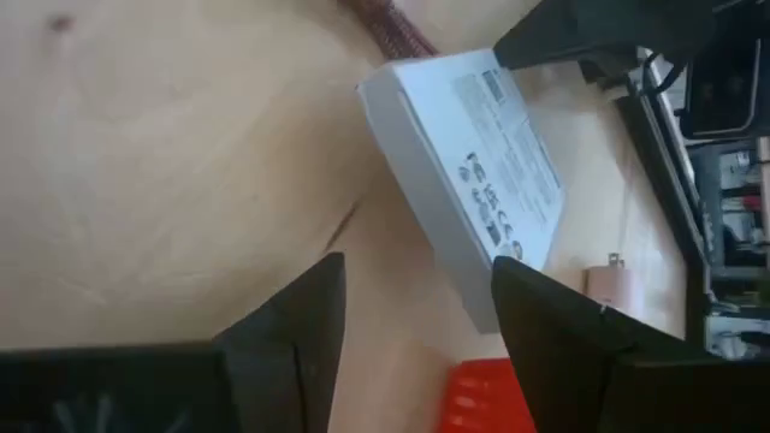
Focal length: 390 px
### Is the gripper currently to the right of the red basket at pixel (x=485, y=408), so that it must move left?
A: No
B: Yes
A

### Looking through the gripper camera, what's the vertical distance between the gripper's aim line and the red basket at pixel (x=485, y=408)?
A: down: 62 millimeters
B: up: 62 millimeters
A

### If the end effector travels 30 millimeters straight along where it's pointed, does it stop short of the red basket at pixel (x=485, y=408)?
A: Yes
B: No
B

